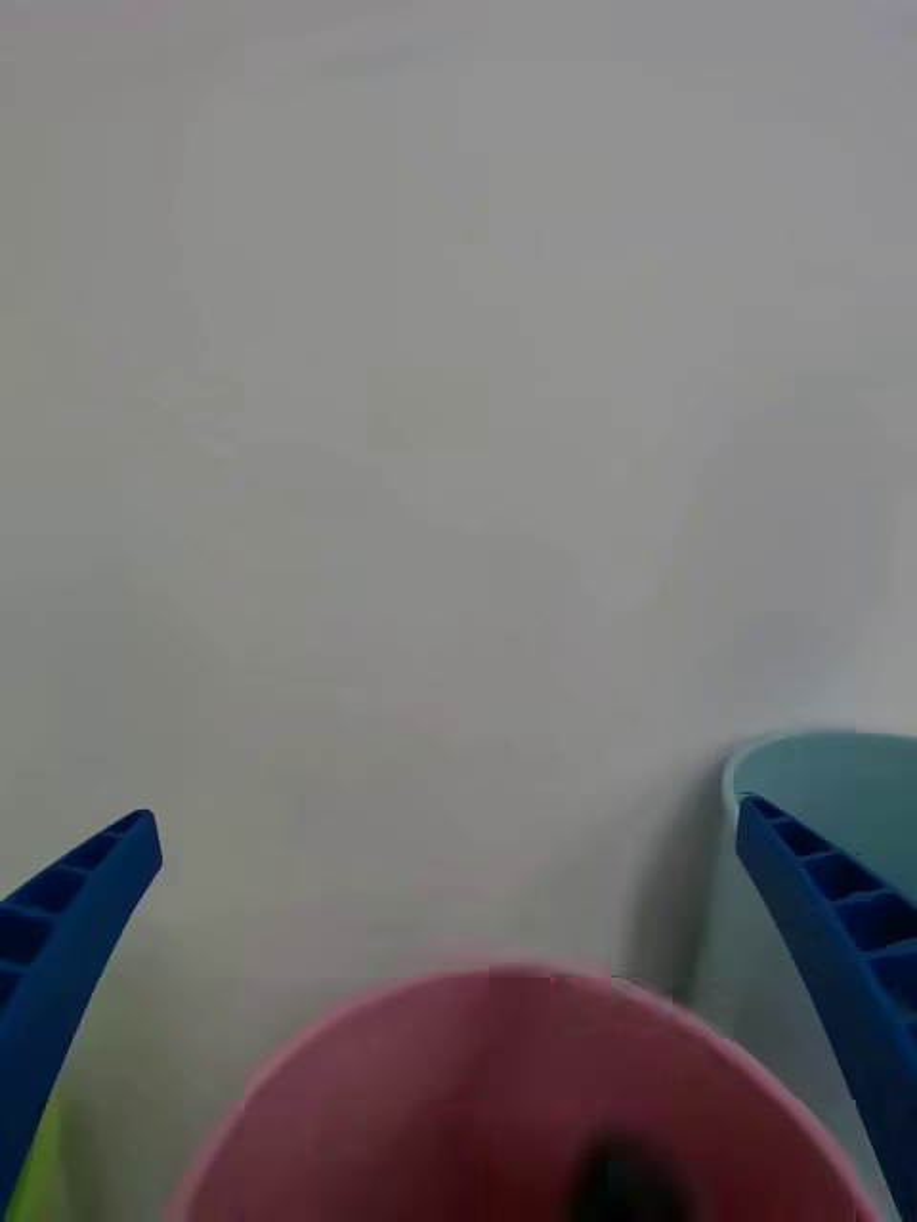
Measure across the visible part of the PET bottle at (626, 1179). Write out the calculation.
Real size ≈ 3.2 cm
Endpoints: (577, 1179), (675, 1179)
Size in pixels = 675 − 577 = 98 px
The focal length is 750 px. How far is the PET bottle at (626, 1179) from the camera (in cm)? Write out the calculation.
Depth = focal length × real size ÷ size in pixels = 750 × 3.2 ÷ 98 = 24.5 cm
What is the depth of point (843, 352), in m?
0.32
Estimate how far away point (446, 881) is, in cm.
33.4
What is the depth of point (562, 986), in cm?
23.7
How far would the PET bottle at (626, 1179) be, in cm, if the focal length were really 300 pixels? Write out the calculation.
Depth = focal length × real size ÷ size in pixels = 300 × 3.2 ÷ 98 = 9.8 cm
